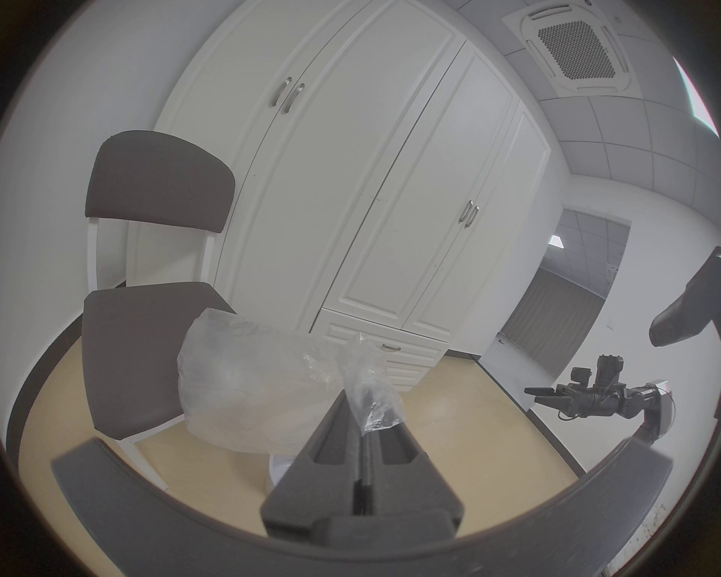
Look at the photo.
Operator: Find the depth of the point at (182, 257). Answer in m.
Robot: 0.506 metres
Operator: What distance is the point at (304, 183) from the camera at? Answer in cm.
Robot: 53.8 centimetres
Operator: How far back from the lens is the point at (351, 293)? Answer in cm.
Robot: 75.0 centimetres
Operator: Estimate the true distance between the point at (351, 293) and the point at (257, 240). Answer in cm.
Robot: 38.8 centimetres
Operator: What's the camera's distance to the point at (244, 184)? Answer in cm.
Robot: 48.7 centimetres
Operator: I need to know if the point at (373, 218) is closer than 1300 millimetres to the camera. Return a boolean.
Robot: true
